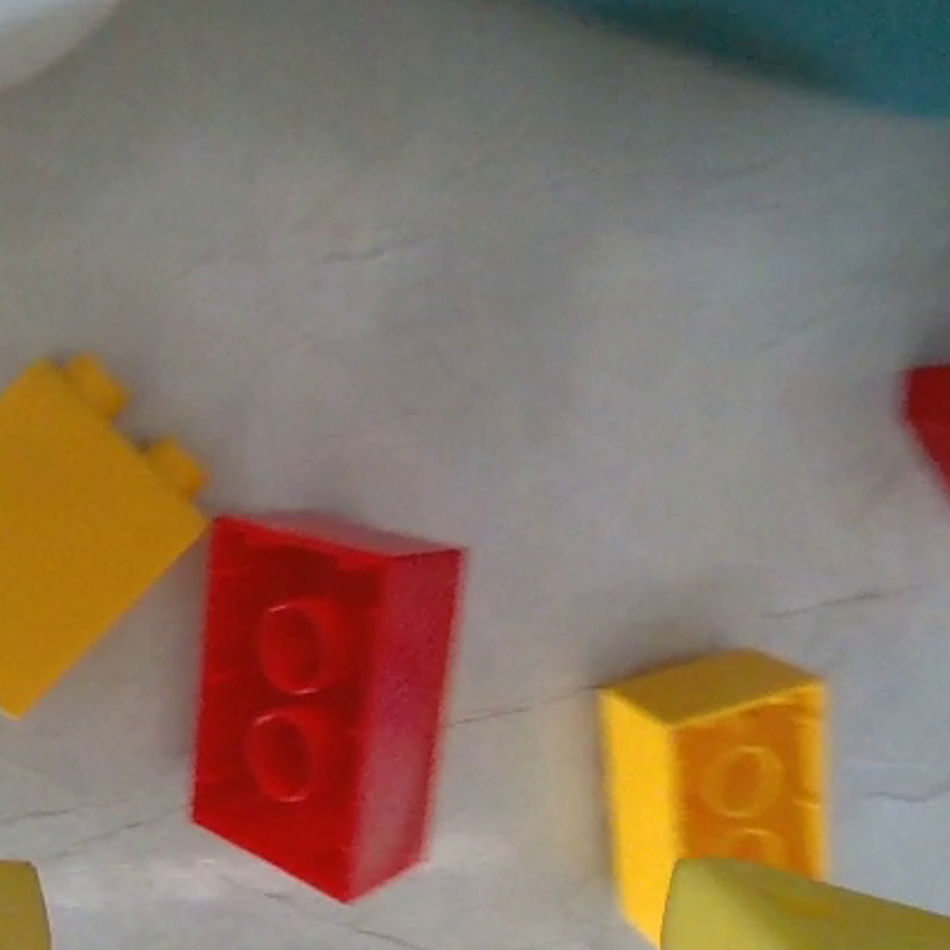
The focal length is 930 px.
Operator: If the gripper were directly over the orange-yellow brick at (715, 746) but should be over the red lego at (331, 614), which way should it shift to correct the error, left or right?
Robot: left
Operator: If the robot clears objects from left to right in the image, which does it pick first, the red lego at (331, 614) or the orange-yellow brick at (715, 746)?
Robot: the red lego
